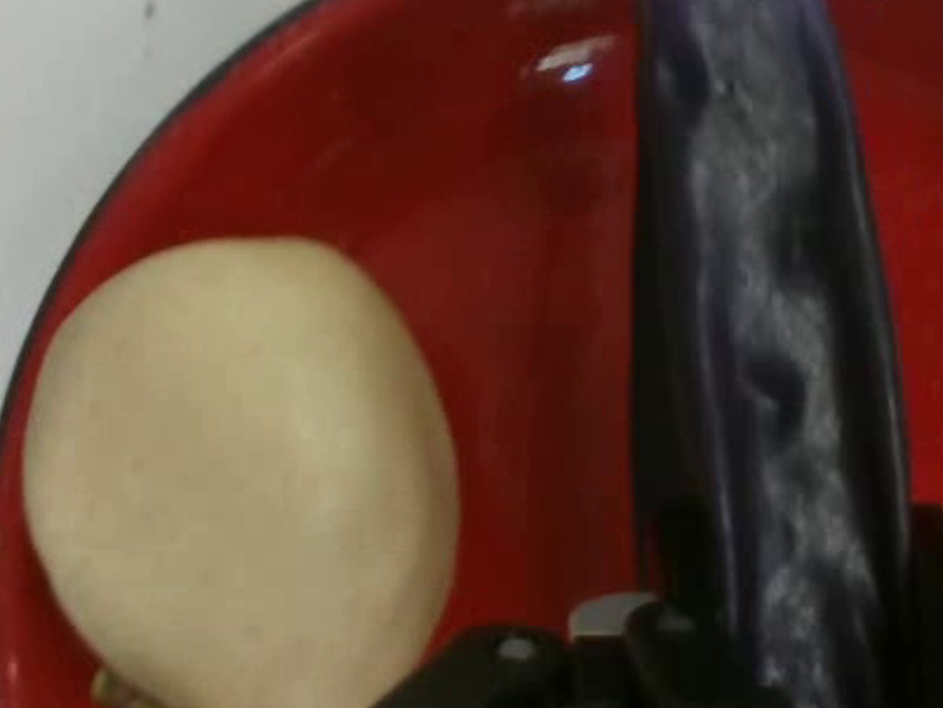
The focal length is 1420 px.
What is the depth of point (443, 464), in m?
0.249
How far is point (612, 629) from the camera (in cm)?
14.7
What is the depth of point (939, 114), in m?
0.269
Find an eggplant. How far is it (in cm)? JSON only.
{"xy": [770, 459], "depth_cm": 16.3}
